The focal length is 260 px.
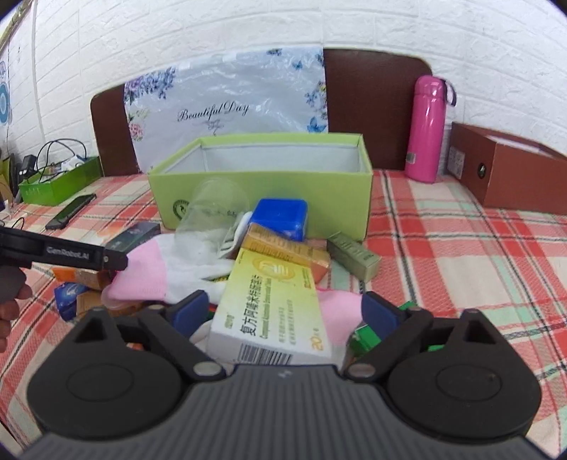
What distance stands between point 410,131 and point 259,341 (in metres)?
0.45

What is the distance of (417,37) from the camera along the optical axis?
366mm

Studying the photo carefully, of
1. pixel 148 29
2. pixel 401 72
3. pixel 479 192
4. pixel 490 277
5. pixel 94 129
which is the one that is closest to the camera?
pixel 490 277

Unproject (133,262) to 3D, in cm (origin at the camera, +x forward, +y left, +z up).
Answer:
(22.8, 14.8, -3.3)

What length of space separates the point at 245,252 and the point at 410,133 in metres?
0.38

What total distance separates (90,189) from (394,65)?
0.78 m

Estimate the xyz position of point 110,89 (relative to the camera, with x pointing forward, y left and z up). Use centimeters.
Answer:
(51.5, 46.3, 37.1)

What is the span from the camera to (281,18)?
0.40 m

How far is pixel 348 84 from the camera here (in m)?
0.43

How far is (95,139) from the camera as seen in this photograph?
0.61 meters

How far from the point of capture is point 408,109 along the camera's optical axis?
432 millimetres

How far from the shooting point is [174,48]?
0.46 m

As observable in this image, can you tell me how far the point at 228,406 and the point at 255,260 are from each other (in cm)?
17.3

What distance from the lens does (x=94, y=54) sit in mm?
473

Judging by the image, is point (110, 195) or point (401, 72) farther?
point (110, 195)

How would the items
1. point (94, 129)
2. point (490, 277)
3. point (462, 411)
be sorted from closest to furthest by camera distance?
point (462, 411)
point (490, 277)
point (94, 129)

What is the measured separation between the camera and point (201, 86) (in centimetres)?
48.2

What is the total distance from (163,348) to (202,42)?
0.60 meters

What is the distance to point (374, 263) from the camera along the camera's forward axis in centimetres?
24.4

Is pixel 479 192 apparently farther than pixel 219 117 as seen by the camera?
No

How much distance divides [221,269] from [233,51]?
0.46m

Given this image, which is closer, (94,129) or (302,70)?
(302,70)

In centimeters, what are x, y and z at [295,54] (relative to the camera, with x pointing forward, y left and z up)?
(42.1, -2.1, 33.1)
